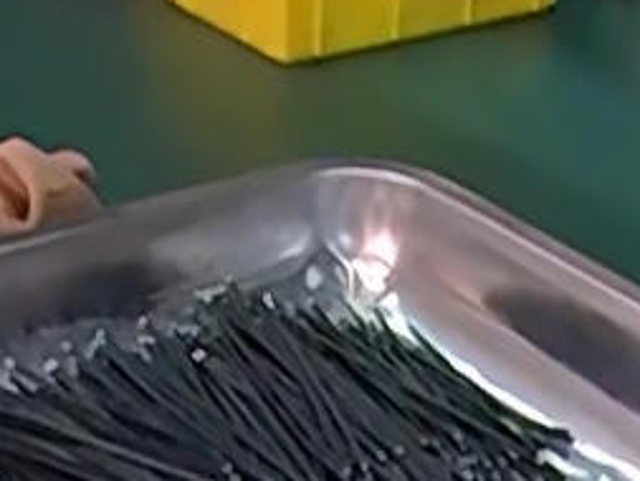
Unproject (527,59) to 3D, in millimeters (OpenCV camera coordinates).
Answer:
(113, -99, 855)

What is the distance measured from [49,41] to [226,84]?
1.176 ft

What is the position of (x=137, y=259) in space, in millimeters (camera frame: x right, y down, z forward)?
(-59, 6, 522)

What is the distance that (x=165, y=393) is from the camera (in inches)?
17.95

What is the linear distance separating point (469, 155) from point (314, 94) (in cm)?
11.8

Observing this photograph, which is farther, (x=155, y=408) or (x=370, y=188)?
(x=370, y=188)

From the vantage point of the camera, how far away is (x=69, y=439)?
0.438 m

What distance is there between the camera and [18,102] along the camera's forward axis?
121.1 centimetres

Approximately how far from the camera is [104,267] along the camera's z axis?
20.28 inches

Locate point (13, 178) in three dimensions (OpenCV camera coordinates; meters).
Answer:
(-0.105, -0.022, 0.553)

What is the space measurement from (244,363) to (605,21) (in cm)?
53.4

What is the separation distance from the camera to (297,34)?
773 millimetres

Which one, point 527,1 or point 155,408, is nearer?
point 155,408

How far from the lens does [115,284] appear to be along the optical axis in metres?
0.517

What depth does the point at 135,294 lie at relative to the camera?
523mm

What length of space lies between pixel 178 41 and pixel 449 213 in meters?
0.339

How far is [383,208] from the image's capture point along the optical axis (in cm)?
54.5

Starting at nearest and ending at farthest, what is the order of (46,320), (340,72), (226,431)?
(226,431) → (46,320) → (340,72)

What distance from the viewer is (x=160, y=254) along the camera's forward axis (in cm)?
52.8

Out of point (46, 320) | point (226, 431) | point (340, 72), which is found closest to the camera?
point (226, 431)

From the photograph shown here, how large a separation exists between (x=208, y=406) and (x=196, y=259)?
0.096m

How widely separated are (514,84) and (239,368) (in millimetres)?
434

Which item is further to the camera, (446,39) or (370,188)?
(446,39)
